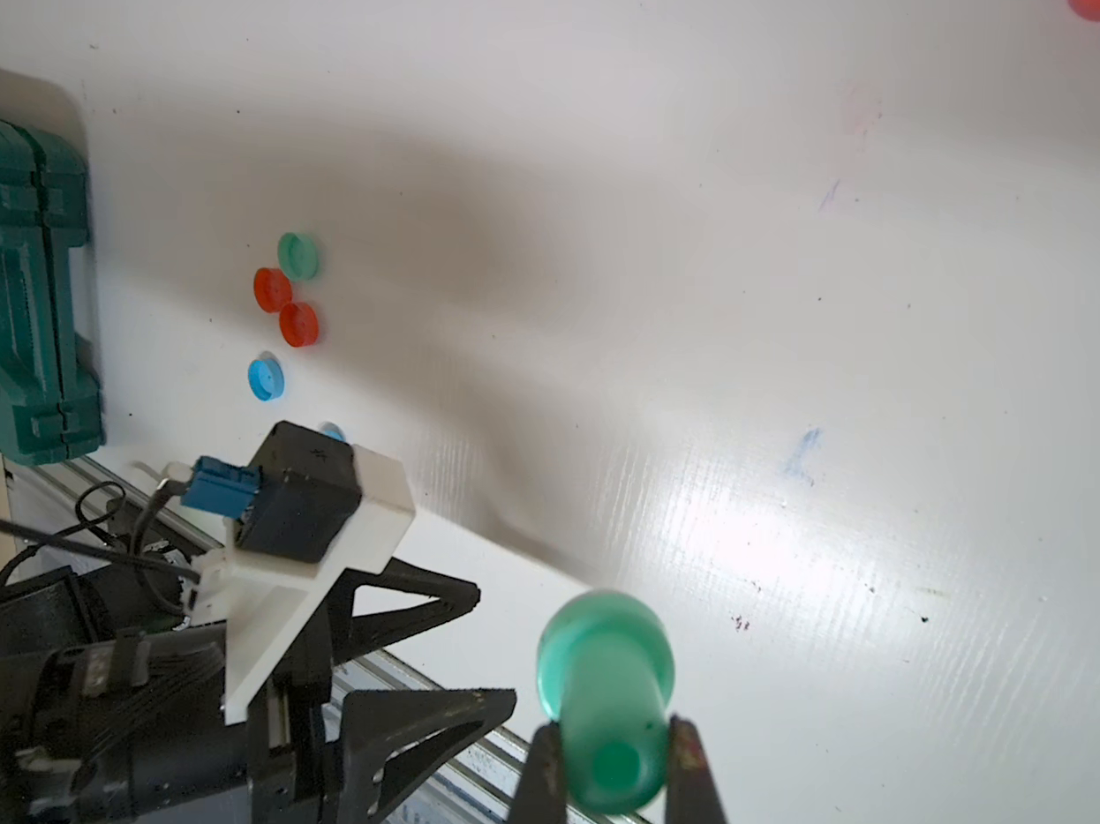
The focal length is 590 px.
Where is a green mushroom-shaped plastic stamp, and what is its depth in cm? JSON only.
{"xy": [603, 653], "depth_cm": 11.5}
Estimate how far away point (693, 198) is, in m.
0.25
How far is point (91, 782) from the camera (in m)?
0.20
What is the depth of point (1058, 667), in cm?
22.7
